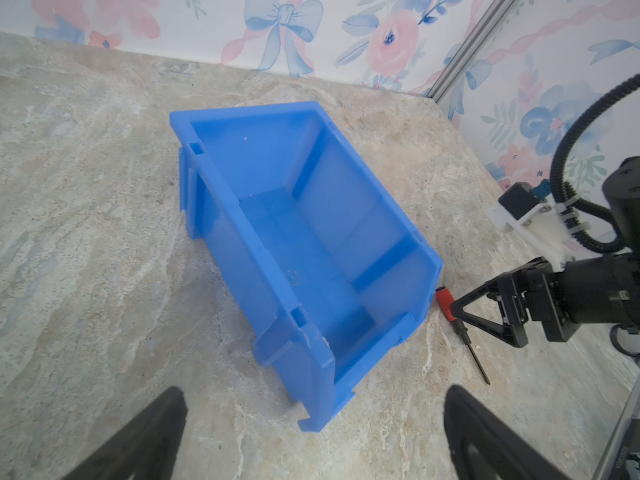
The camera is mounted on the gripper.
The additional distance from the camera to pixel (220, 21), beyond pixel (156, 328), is 19.5cm.
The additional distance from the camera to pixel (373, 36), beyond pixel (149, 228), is 30.2cm.
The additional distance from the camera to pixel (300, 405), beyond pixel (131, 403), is 4.6cm.
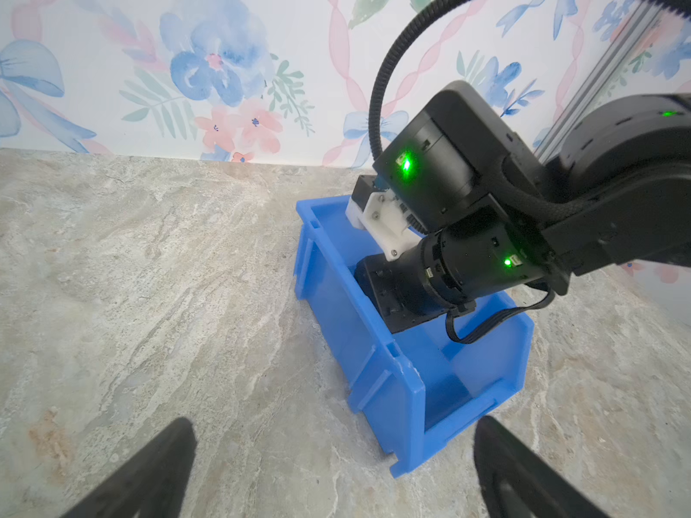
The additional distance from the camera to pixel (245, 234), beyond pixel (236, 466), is 17.4cm.
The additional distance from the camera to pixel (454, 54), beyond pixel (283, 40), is 10.6cm.
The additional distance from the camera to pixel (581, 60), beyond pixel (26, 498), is 47.6cm.
